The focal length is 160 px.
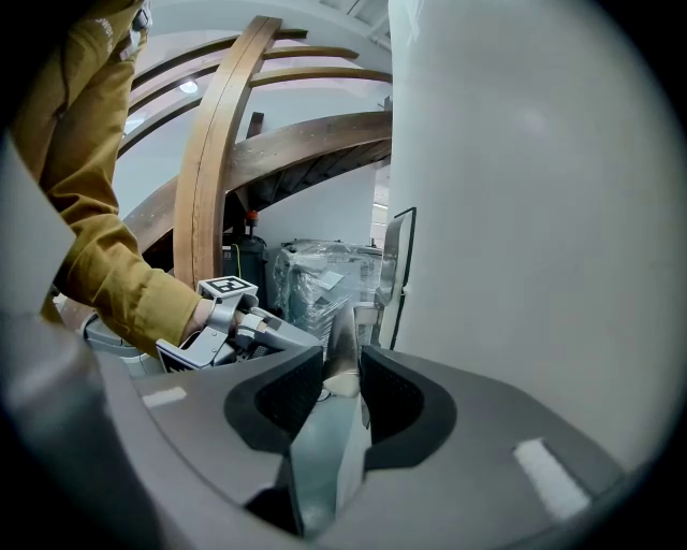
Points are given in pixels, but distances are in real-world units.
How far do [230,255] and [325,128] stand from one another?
94.0cm

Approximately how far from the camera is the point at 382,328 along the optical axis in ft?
0.590

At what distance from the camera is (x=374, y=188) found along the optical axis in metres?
2.281

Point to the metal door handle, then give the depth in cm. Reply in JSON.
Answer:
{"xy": [341, 321], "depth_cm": 13.7}

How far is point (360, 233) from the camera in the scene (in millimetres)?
2350

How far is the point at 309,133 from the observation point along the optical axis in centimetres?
64.1

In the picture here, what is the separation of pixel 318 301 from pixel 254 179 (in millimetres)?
662

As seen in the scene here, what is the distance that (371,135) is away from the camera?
0.787m

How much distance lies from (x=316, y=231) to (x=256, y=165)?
4.707 ft

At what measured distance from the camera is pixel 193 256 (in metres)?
0.440

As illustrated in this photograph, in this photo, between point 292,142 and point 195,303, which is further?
point 292,142

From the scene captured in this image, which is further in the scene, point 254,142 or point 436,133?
point 254,142

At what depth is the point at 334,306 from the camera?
88.5 cm

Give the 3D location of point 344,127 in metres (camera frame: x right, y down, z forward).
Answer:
(0.002, -0.783, 0.703)

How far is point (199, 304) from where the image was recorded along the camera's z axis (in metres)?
0.151

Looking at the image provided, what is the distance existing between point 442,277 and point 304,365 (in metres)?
0.104

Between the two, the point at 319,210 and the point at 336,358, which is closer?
the point at 336,358

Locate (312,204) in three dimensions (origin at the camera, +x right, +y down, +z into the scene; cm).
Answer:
(-38.3, -84.8, 191.8)
